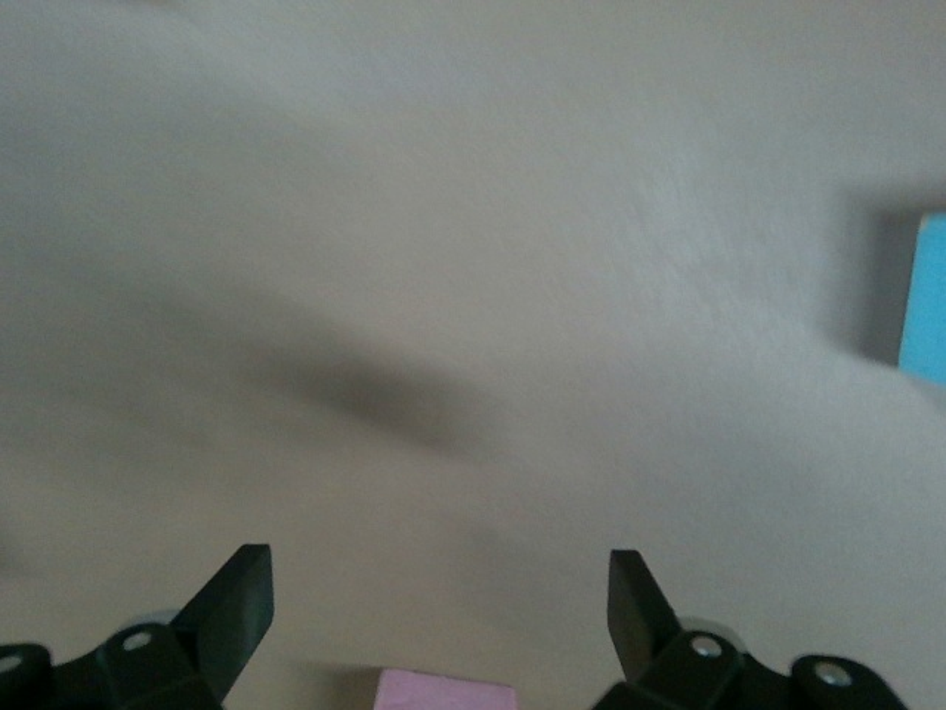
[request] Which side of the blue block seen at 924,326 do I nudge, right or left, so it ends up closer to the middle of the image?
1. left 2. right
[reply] 2. right
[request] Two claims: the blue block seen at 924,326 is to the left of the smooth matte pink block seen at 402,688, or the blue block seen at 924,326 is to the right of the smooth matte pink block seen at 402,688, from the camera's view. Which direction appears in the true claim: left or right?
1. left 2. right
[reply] 2. right
